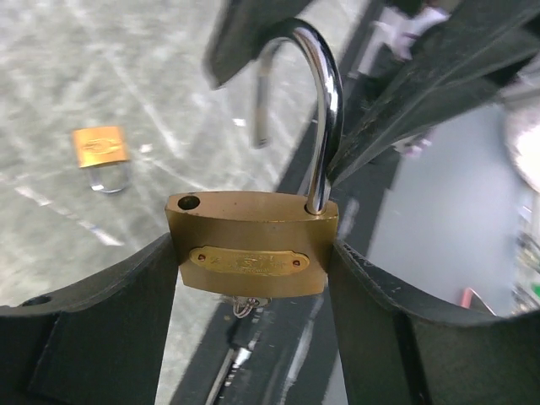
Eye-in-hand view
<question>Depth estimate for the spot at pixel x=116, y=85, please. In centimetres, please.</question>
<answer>29.8</answer>
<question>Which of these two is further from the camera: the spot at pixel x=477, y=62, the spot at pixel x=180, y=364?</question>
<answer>spot at pixel x=180, y=364</answer>
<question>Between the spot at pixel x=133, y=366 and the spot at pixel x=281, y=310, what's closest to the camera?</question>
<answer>spot at pixel x=133, y=366</answer>
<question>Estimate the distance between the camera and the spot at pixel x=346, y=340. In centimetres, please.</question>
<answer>11.0</answer>
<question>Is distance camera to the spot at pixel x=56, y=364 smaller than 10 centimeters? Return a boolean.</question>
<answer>true</answer>
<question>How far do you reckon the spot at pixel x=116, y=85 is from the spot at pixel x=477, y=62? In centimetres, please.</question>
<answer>29.2</answer>
